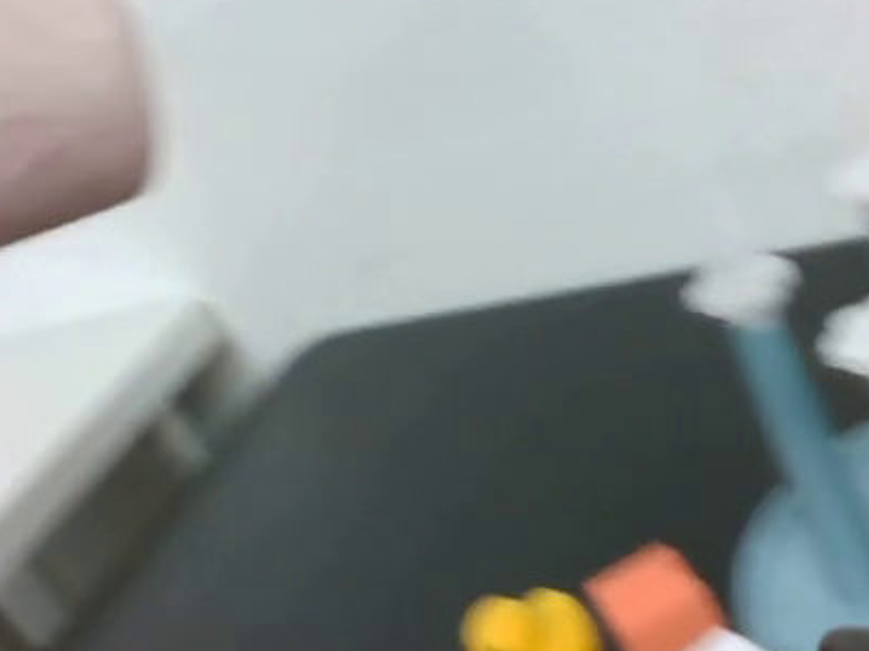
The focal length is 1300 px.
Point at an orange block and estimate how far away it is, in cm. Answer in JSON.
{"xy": [650, 602], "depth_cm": 46.9}
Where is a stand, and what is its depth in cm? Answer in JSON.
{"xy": [865, 544], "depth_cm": 45.5}
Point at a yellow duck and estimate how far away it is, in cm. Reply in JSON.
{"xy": [531, 649], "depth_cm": 49.4}
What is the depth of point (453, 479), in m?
0.69
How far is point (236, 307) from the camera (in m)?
1.03
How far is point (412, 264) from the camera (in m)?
0.90
